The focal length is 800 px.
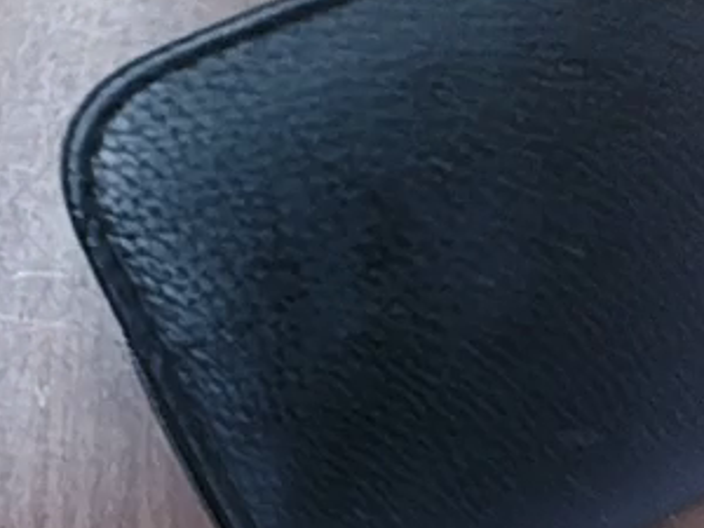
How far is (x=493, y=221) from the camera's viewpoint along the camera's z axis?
124 mm

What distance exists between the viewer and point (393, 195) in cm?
12.2

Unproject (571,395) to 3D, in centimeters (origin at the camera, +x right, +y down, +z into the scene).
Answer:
(3.7, 2.2, 12.8)

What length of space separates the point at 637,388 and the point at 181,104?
0.09 m

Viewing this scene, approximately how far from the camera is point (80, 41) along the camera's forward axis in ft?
0.45

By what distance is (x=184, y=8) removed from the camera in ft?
0.45

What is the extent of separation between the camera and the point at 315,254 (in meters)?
0.12

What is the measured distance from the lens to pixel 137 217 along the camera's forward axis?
0.12 meters

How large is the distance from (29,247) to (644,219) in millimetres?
109

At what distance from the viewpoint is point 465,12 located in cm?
12.0

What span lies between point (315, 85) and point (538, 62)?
0.04 metres

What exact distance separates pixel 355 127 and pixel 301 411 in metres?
0.05

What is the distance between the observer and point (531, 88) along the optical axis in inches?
4.79

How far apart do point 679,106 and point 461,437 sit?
66mm

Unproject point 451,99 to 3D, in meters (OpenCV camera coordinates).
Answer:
(0.015, -0.026, 0.121)

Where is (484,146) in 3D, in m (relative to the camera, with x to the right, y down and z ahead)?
(0.021, -0.018, 0.122)

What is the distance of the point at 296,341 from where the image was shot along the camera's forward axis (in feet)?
0.41
